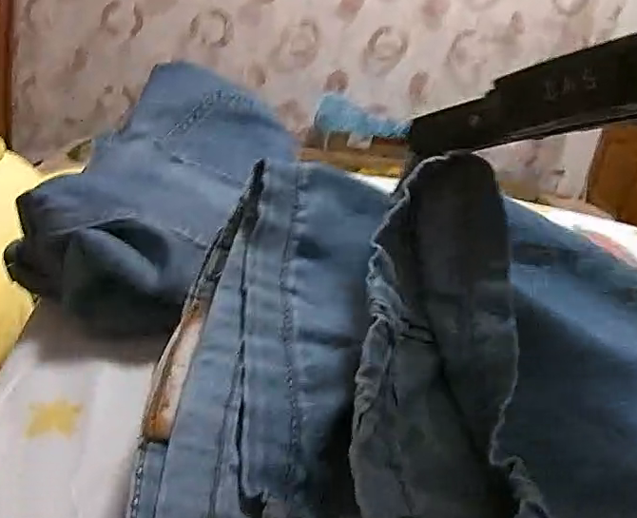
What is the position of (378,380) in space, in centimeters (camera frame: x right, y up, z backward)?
(1.6, -3.3, -15.5)

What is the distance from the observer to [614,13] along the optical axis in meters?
1.979

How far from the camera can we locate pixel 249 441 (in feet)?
0.515

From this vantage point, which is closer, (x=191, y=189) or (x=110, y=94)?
(x=191, y=189)

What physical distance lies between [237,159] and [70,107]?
1.889 metres

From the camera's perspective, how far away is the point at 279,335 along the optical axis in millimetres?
192

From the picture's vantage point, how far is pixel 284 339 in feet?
0.626

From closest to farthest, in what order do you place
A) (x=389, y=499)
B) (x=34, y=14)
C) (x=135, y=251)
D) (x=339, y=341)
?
(x=389, y=499) < (x=339, y=341) < (x=135, y=251) < (x=34, y=14)

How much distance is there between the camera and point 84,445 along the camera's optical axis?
201mm

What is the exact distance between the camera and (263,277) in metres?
0.209

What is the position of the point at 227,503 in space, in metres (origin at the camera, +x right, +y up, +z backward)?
(-0.024, -0.061, -0.138)

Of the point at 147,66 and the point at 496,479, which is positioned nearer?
the point at 496,479

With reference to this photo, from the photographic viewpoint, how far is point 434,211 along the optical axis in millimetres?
177

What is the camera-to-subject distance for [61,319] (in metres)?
0.272

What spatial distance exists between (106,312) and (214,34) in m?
1.886

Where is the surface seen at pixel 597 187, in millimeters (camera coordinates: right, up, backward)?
(1119, 336, -2211)

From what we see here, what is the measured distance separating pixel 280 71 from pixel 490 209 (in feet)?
6.478

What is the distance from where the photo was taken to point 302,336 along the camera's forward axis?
0.194m

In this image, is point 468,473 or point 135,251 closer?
point 468,473

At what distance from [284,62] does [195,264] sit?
188.9 centimetres

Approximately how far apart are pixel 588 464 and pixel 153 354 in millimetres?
188

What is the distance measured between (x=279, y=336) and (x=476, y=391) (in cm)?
6.9

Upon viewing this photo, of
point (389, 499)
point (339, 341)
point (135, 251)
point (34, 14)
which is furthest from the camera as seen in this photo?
point (34, 14)
